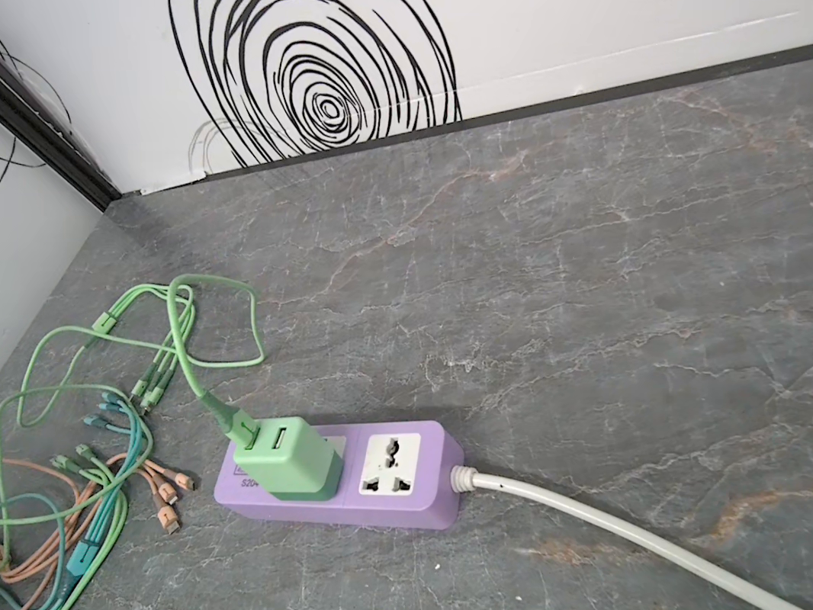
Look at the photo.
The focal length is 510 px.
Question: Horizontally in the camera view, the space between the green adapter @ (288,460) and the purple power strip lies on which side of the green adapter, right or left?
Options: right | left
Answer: right

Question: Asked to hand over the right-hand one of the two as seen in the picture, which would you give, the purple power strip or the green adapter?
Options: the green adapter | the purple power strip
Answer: the purple power strip

